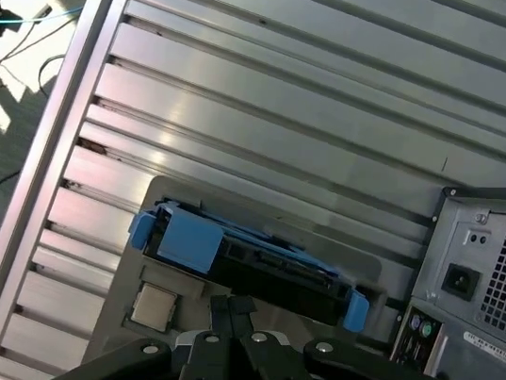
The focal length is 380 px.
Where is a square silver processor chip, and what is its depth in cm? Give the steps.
Position in the image: (154, 305)
Edges: (147, 325), (160, 288)
Apparent span = √((160 − 147)² + (325 − 288)²) = 39 px
Actual span ≈ 3.2 cm
Distance from the camera = focal length × actual span / apparent span = 380 × 3.2 / 39 = 31.2 cm
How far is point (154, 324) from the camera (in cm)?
31.1
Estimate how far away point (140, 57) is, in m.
0.340
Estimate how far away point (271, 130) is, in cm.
33.8
